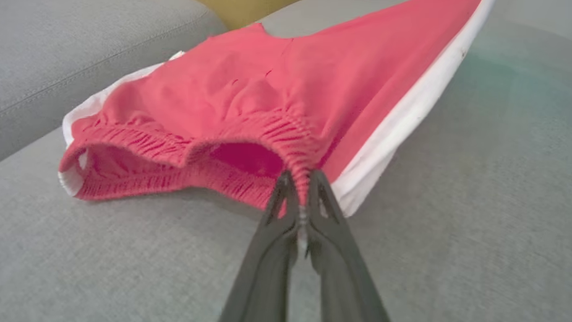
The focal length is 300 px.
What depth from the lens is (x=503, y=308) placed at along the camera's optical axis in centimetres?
15.4

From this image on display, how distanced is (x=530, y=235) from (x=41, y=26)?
2.115 feet

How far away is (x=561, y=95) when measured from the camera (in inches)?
11.48

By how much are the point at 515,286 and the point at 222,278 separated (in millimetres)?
162

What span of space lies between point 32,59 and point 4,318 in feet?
1.28

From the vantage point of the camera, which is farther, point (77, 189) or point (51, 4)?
point (51, 4)

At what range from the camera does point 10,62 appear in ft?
1.31

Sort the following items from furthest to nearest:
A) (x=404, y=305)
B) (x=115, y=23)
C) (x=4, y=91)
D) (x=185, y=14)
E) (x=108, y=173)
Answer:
(x=185, y=14) → (x=115, y=23) → (x=4, y=91) → (x=108, y=173) → (x=404, y=305)

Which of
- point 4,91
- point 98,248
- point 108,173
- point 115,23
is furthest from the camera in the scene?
point 115,23

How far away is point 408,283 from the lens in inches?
6.24

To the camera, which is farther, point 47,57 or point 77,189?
point 47,57

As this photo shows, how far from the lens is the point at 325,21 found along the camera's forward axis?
407mm

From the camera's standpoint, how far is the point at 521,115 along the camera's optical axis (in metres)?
0.26

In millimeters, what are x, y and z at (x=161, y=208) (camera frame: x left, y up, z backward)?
(78, -30, -194)

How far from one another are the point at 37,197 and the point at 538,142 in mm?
387

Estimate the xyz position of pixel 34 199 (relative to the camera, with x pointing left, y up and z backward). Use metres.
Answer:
(0.169, -0.026, -0.207)

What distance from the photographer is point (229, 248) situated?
0.17 metres

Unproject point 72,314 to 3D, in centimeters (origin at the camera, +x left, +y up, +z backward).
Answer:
(10.6, -7.6, -15.2)

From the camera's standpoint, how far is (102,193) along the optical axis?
0.20 meters

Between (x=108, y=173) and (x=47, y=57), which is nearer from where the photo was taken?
(x=108, y=173)

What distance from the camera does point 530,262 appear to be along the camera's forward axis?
172mm

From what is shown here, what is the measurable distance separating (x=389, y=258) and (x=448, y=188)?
7.2 cm

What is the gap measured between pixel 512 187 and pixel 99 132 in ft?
0.90
